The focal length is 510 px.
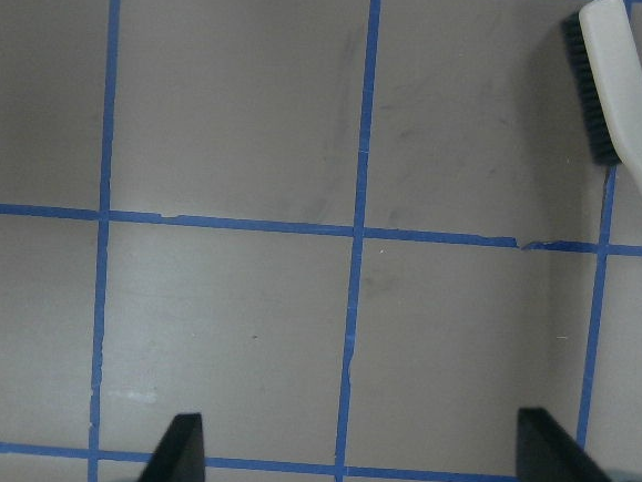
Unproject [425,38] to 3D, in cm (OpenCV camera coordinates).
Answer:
(9.8, -19.0, 47.7)

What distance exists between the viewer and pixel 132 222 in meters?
0.49

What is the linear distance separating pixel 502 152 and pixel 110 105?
374 millimetres

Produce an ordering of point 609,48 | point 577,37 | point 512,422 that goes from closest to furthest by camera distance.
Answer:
point 609,48 → point 577,37 → point 512,422

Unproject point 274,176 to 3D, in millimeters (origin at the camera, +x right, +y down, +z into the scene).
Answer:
(-44, -61, 489)

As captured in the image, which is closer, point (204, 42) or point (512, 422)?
point (204, 42)

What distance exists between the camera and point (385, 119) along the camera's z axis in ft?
1.59

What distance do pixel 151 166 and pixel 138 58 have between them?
10.2 centimetres

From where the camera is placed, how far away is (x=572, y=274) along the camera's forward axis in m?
0.50

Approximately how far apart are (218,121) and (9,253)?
239 millimetres

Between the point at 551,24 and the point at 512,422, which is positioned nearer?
the point at 551,24

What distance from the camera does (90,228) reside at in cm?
49.3

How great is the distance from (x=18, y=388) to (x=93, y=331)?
9.6cm

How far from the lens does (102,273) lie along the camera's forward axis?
0.50 metres

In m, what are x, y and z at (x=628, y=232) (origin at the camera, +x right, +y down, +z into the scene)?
(0.298, -0.009, 0.494)

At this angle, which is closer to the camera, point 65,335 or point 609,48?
point 609,48

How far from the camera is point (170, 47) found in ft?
1.56

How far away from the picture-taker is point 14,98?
0.48 metres

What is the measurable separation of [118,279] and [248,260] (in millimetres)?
128

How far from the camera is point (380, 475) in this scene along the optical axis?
1.693 ft

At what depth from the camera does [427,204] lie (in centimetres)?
49.1

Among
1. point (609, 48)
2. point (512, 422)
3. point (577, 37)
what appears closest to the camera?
point (609, 48)

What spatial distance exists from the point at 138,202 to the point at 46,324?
0.15 metres
